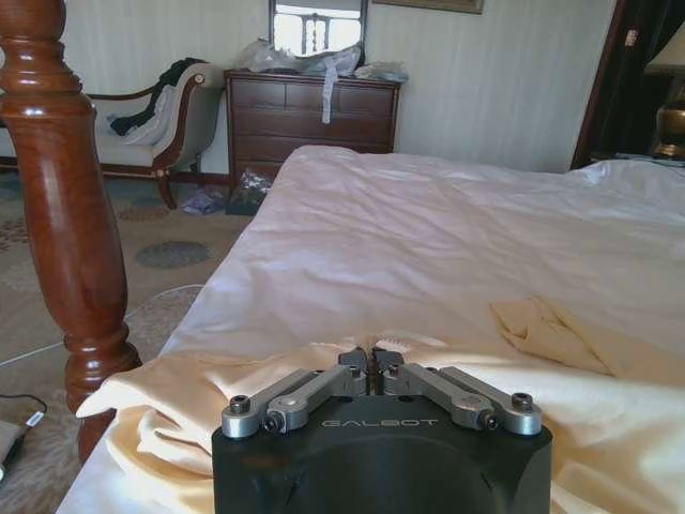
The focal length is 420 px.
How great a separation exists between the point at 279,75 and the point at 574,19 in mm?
2226

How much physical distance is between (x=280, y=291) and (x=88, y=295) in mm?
239

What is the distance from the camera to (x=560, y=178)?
4.959ft

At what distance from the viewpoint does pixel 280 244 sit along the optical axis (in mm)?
663

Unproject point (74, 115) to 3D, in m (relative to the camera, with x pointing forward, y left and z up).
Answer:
(0.454, 0.294, 0.160)

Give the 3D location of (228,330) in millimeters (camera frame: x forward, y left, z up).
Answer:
(447, 123, -72)

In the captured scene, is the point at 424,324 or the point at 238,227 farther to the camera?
the point at 238,227

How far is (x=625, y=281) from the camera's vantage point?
2.105 feet

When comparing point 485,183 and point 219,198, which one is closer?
point 485,183

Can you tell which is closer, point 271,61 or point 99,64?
point 271,61

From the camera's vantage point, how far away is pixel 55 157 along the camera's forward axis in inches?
18.05

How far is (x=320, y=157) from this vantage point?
1.375m

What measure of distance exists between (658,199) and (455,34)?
2.448 meters

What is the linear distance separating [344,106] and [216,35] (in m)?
1.144

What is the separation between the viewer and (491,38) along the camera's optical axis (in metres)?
3.138

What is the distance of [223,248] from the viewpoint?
88.65 inches

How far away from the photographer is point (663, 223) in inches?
38.10
